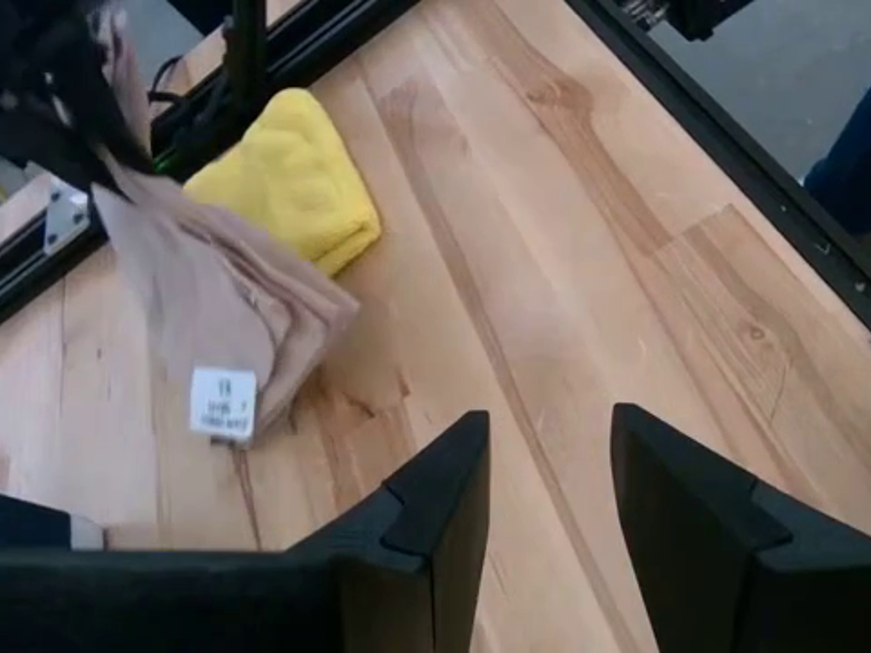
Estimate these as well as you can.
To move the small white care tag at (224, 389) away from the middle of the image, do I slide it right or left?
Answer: Left
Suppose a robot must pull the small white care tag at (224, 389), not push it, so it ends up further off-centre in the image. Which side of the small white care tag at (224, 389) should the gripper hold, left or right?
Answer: Left
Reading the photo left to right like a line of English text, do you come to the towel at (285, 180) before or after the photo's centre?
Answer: Before
